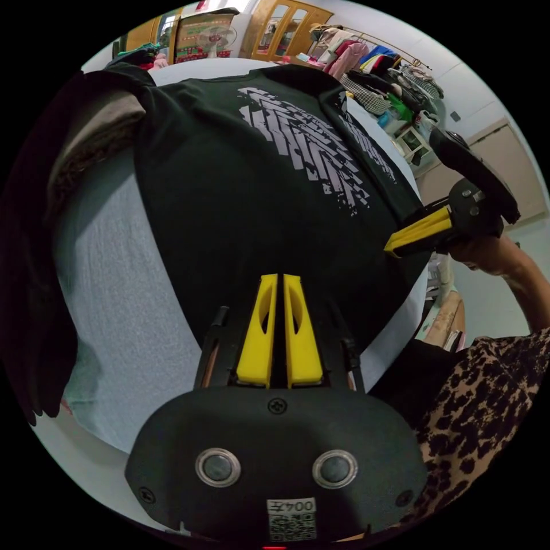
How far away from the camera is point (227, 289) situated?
0.502ft

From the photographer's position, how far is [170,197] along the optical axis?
0.146 m

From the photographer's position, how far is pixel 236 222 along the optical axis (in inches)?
6.44

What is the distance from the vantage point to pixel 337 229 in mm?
199

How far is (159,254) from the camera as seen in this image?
139mm

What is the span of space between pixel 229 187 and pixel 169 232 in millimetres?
84

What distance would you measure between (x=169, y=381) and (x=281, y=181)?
265mm

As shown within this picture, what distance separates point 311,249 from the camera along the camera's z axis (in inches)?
7.24

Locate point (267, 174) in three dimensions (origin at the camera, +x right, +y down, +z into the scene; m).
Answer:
(-0.011, -0.135, 0.182)

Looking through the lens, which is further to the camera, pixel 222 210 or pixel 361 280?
pixel 361 280

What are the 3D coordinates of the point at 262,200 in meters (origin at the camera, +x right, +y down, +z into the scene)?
(-0.016, -0.092, 0.175)

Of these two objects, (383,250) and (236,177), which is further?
(383,250)

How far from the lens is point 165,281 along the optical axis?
0.453 feet

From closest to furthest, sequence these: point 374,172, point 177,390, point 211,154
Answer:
point 177,390
point 211,154
point 374,172

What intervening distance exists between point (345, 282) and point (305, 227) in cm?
8.4

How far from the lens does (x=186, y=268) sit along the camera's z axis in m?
0.145

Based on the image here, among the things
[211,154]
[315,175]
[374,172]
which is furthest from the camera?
[374,172]

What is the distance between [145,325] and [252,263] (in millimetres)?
129

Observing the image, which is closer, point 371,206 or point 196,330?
point 196,330

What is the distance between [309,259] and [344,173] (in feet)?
0.592

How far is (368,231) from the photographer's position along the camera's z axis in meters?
0.217

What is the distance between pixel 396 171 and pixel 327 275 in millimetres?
380

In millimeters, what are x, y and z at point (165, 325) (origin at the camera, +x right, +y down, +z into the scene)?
(-108, 44, 133)
